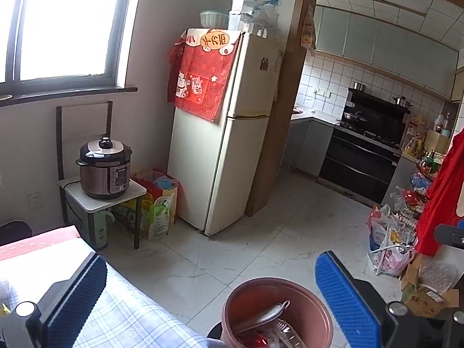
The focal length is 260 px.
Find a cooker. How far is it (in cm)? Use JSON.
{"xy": [104, 160], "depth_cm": 114.4}
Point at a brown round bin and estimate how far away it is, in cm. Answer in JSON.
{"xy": [307, 313], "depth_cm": 56.3}
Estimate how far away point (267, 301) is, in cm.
60.7
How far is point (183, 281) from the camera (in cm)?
141.5
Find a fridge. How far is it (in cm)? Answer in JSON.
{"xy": [212, 158], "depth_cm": 160.7}
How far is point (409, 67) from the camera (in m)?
2.274
